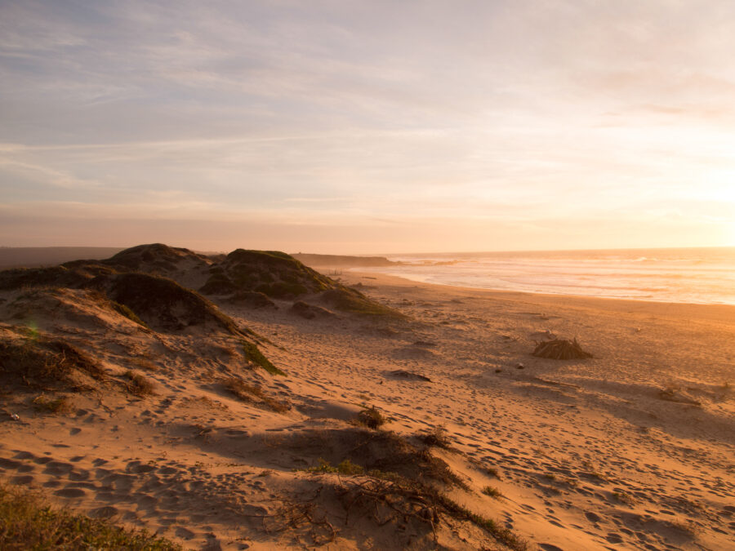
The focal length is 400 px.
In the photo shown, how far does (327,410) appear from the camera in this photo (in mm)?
8797

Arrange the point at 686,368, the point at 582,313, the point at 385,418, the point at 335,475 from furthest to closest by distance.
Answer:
1. the point at 582,313
2. the point at 686,368
3. the point at 385,418
4. the point at 335,475

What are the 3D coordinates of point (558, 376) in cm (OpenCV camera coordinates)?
(681, 362, 1437)

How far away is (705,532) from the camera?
6.28m

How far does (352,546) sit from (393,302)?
88.4ft

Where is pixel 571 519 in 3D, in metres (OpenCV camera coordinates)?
(3.16, 3.79, 6.24)

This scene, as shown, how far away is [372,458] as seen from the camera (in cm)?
614

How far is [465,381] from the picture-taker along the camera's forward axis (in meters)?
13.6

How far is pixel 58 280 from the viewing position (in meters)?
20.0

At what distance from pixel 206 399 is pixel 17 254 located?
315 ft

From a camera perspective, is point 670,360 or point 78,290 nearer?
point 78,290

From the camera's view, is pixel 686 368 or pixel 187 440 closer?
pixel 187 440

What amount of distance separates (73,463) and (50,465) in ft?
0.73

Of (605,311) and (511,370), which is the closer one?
(511,370)

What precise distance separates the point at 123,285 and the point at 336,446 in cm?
1237

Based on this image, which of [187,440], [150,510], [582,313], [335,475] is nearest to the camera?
[150,510]

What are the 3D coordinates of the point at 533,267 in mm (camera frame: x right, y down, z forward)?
(31759, -1561, 76875)

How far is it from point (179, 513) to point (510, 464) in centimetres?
607

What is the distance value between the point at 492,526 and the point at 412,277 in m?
53.3

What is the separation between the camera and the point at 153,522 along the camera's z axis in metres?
3.86

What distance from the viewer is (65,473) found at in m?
4.51

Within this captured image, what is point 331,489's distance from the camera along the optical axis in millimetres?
4730

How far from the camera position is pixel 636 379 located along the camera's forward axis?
13.9m
